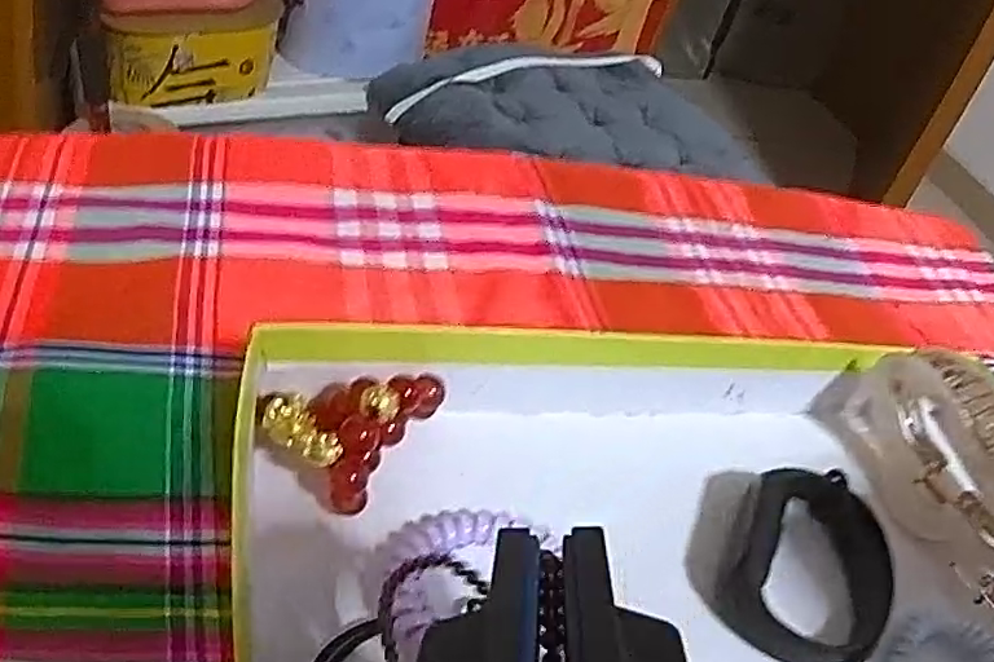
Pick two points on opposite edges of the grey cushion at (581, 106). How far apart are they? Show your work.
Real span ≈ 42.6 cm
Endpoints: (369, 83), (721, 122)
Apparent span = √((721 - 369)² + (122 - 83)²) = 354 px
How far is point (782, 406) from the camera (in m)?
0.279
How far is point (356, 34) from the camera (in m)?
0.875
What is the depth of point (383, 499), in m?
0.210
